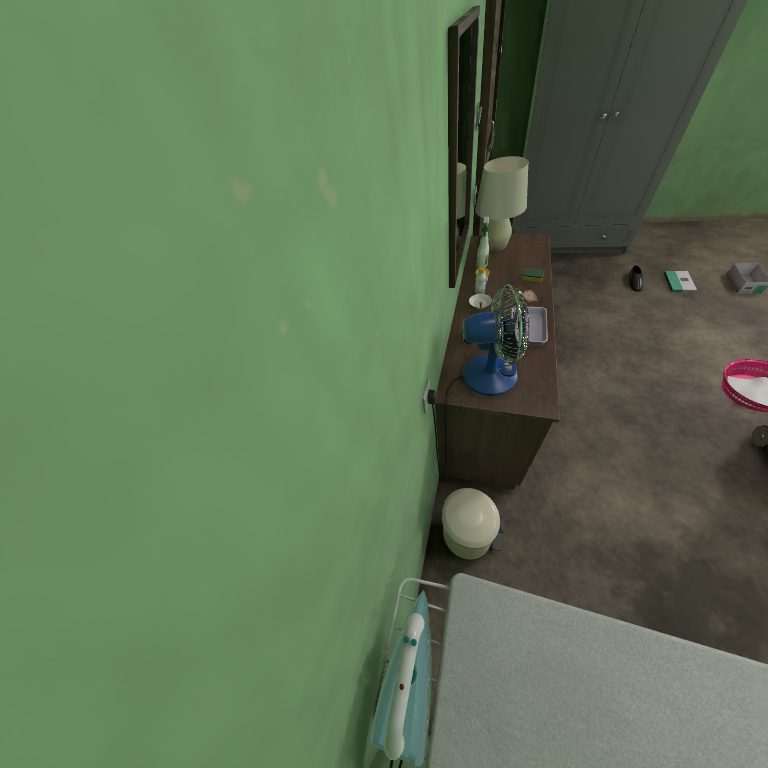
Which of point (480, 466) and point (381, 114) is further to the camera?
point (480, 466)

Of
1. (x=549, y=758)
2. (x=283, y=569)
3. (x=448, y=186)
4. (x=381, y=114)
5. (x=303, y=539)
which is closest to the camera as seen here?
(x=283, y=569)

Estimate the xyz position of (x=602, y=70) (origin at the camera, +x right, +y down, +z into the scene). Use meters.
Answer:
(1.426, -2.046, 1.970)

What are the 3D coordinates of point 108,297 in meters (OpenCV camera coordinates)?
(-0.127, -0.040, 0.139)

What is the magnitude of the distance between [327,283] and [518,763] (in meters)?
0.932

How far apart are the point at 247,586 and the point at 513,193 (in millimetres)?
1807

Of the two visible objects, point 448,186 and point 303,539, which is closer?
point 303,539

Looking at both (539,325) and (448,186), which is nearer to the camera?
(448,186)

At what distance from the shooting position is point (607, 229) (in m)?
2.660

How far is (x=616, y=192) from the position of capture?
2.446 m

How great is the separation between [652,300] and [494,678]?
9.416ft

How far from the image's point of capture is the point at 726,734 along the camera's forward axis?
56.0 centimetres

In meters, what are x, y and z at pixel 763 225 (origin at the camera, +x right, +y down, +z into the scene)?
(3.393, -1.417, 2.699)

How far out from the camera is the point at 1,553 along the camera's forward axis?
11.6cm

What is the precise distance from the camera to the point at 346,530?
463 millimetres

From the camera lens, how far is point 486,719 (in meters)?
0.621

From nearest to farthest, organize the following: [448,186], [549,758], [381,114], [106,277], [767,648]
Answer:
[106,277] → [381,114] → [549,758] → [448,186] → [767,648]

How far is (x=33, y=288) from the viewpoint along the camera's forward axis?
11.6 centimetres

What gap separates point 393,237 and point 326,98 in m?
0.238

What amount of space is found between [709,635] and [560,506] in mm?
661

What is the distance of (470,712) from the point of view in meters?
0.631

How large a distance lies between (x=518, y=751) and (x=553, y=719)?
0.091 metres

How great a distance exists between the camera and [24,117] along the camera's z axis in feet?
0.358
